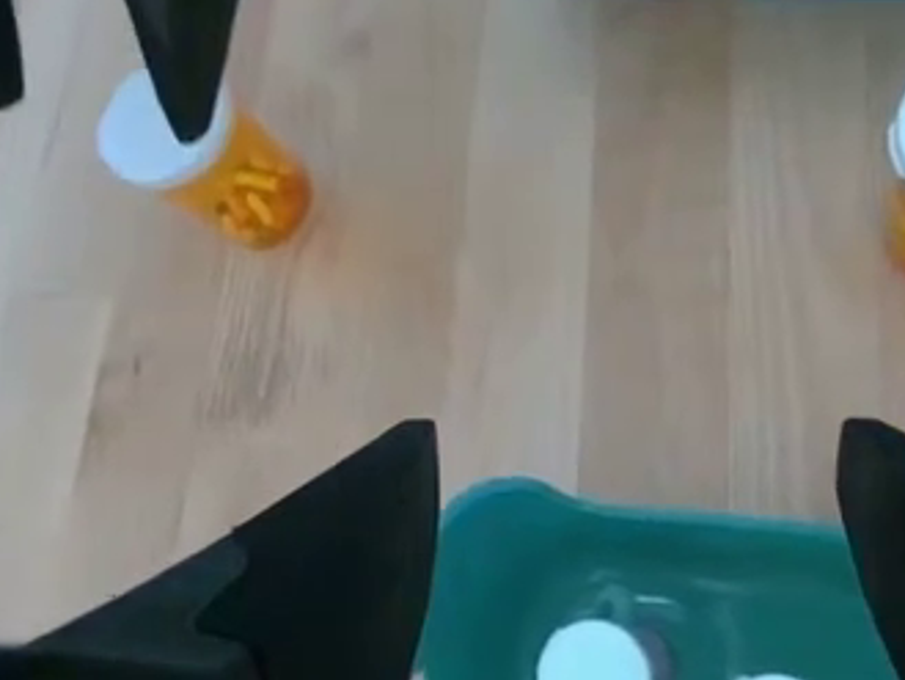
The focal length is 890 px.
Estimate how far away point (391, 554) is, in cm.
8.6
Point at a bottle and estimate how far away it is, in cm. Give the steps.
Position in the image: (229, 174)
Edges: (112, 101), (308, 208)
Size in the image = √((308 - 112)² + (208 - 101)²) = 223 px
Real size ≈ 7.3 cm
Distance from the camera = focal length × real size / size in the image = 890 × 7.3 / 223 = 29.1 cm
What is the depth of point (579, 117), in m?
0.321
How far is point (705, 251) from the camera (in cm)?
29.4
